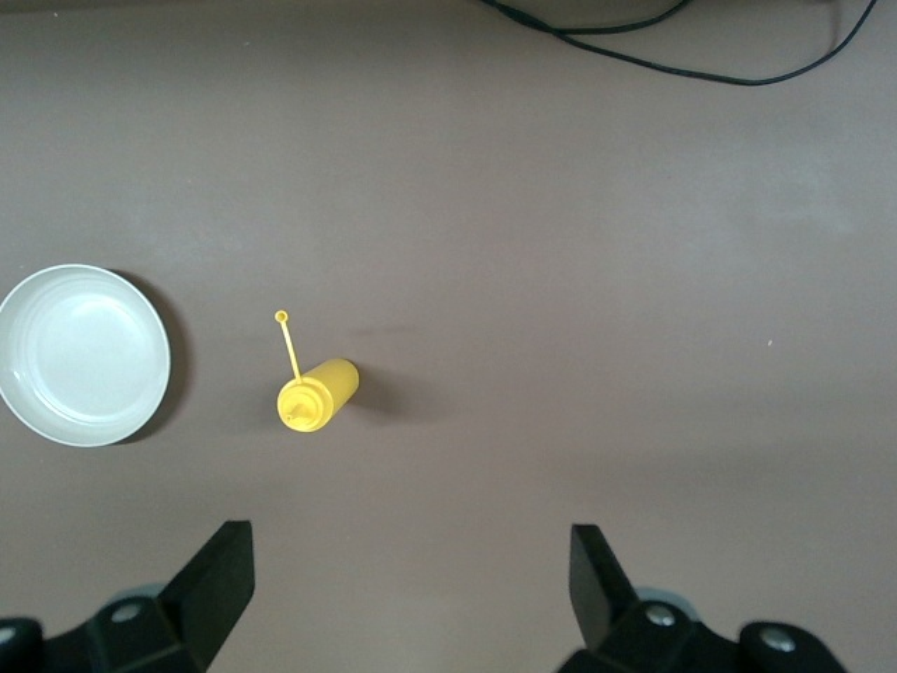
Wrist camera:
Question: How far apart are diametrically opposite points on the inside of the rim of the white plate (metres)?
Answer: 0.186 m.

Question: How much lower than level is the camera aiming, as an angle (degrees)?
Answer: 84 degrees.

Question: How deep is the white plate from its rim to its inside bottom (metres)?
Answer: 0.017 m.

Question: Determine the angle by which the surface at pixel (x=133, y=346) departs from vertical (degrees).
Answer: 89 degrees.

